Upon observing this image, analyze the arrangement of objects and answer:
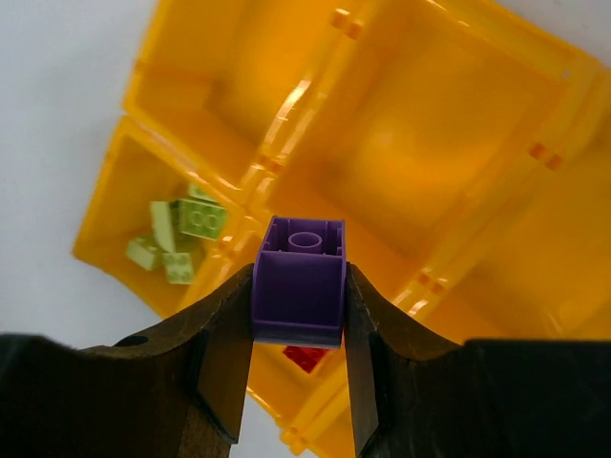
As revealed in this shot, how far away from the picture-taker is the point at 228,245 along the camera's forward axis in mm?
258

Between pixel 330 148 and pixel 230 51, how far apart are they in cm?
11.9

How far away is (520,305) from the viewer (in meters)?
0.270

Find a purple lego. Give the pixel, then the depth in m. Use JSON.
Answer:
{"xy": [299, 286], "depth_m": 0.133}

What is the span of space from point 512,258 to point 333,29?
0.193m

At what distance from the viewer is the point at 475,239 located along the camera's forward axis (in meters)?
0.199

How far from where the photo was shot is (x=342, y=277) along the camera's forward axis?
12.9cm

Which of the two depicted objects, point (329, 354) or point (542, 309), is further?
point (329, 354)

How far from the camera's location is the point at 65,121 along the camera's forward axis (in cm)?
39.0

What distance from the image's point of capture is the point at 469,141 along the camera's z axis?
0.257 metres

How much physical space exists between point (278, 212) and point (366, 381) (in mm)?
178

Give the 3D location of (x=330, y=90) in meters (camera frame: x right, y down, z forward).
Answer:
(0.010, -0.076, 0.208)

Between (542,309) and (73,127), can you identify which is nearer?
(542,309)

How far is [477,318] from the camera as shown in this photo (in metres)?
0.278

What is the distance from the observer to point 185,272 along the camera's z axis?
1.151 feet

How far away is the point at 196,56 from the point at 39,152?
260 millimetres

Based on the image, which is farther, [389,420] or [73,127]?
[73,127]

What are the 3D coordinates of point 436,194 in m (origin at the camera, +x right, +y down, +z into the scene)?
(0.090, -0.024, 0.273)
